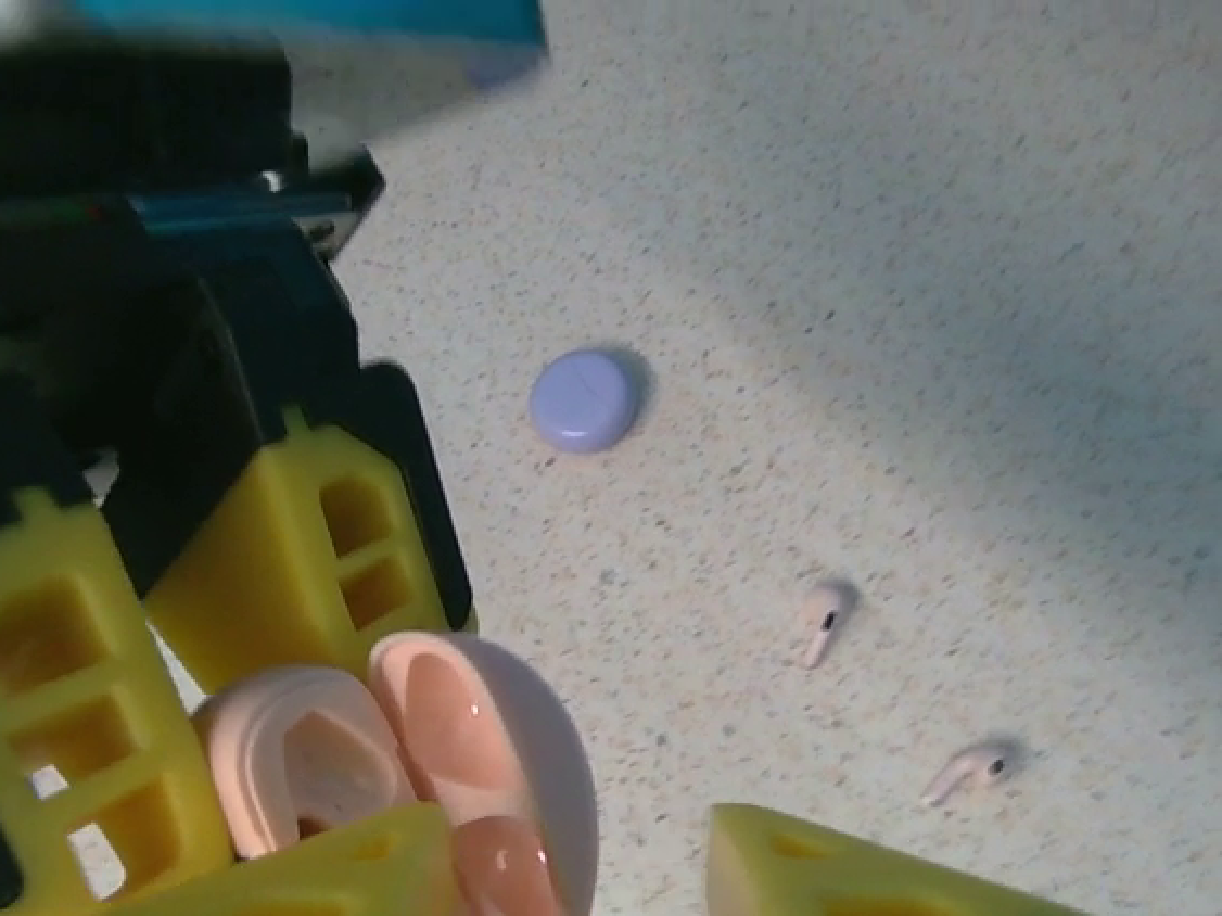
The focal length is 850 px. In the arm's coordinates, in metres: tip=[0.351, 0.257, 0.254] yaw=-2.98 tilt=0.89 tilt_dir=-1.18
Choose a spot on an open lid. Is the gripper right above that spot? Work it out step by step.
Open lid: at (500, 793)
Going straight down, the gripper lands at: (597, 848)
Gap right in the picture ≈ -0.011 m
Gap up in the picture ≈ 0.006 m
Picture right, in the arm's axes = (cos(yaw), sin(yaw)) = (cos(-2.98), sin(-2.98)) = (-0.987, -0.161)
Picture up, in the arm's axes = (-sin(yaw), cos(yaw)) = (0.161, -0.987)
Move = gap right · picture right + gap up · picture up = -0.011 · (-0.987, -0.161) + 0.006 · (0.161, -0.987) = (0.012, -0.004) m
New position = tip + move = (0.351, 0.257) + (0.012, -0.004) = (0.363, 0.253) m
Length of the move = √(0.012² + (-0.004)²) = 0.013 m
Lined up (within 0.02 m)? 0.013 < 0.02, so yes
